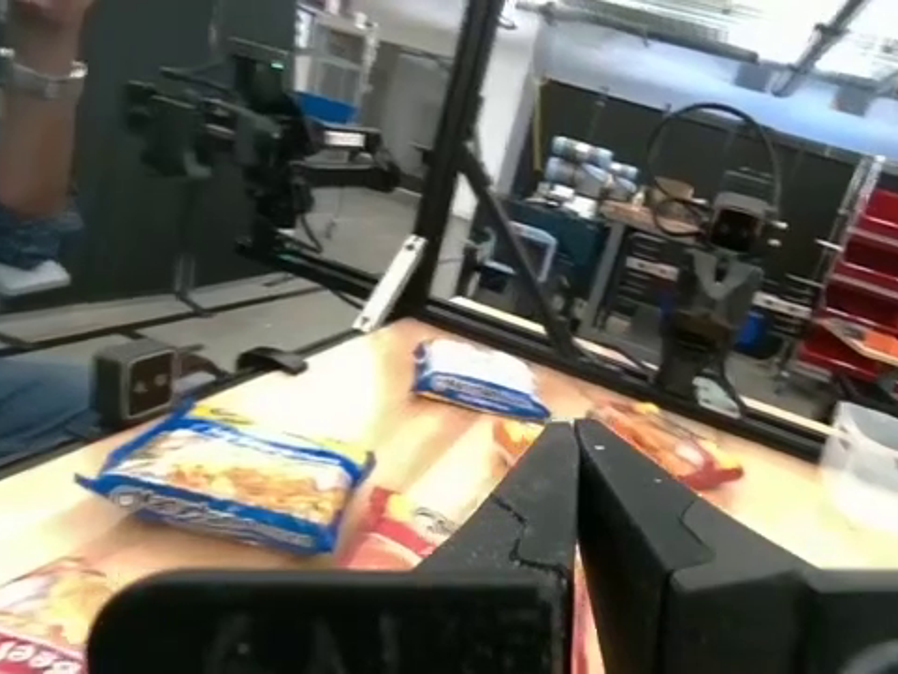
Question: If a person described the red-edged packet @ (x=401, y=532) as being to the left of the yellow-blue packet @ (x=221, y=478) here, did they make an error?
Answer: Yes.

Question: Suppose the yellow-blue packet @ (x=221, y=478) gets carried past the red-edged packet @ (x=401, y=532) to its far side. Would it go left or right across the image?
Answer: Right.

